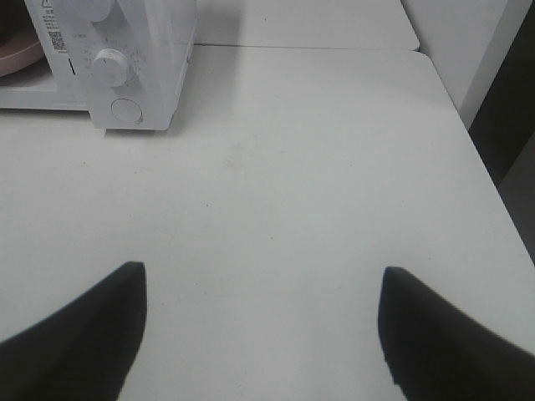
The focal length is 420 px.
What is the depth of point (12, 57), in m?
0.49
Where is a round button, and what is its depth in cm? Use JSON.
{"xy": [126, 111], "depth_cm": 50.6}
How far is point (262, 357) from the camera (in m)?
0.35
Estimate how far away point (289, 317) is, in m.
0.37
